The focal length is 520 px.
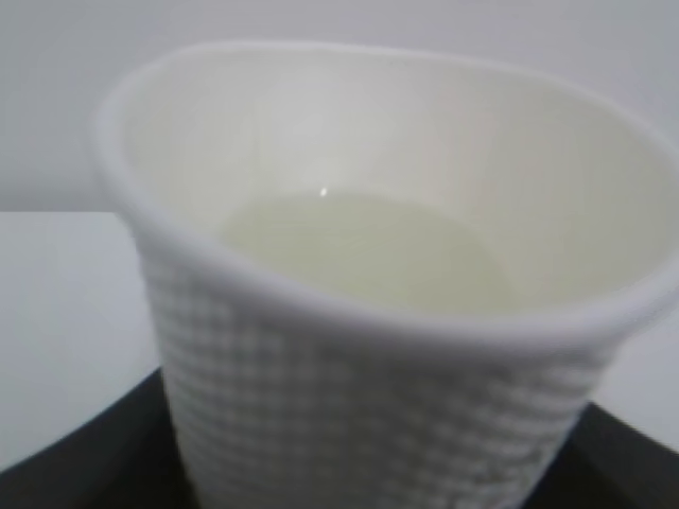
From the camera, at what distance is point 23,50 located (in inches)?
9.53

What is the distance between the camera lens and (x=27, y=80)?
0.250m

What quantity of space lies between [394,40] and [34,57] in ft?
0.564

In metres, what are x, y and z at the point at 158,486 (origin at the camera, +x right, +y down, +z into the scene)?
(-0.026, 0.036, 0.077)

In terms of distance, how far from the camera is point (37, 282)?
22.7 cm

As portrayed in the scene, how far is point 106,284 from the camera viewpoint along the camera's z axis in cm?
23.1

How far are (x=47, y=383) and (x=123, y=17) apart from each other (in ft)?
0.530

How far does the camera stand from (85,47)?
0.245 meters

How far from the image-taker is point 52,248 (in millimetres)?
247

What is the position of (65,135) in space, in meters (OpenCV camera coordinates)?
(-0.140, -0.052, 0.269)

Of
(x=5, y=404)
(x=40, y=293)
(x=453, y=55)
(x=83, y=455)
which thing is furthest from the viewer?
(x=453, y=55)

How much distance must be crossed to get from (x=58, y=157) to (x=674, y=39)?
1.110 ft

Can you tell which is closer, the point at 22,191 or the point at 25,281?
the point at 25,281

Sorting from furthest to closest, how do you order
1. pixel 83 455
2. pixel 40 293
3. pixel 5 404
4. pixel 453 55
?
pixel 453 55 → pixel 40 293 → pixel 5 404 → pixel 83 455

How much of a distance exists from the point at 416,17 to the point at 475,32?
33 mm

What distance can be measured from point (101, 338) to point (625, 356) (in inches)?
8.66

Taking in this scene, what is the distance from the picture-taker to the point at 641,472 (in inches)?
2.64

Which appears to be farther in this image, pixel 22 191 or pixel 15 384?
pixel 22 191

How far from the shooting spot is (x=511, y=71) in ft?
0.928

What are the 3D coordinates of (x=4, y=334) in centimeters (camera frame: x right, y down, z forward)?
(-12.8, 3.7, 20.1)

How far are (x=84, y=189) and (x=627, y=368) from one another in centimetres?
28.3

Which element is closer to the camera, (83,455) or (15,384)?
(83,455)

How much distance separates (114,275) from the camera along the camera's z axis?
0.237 m
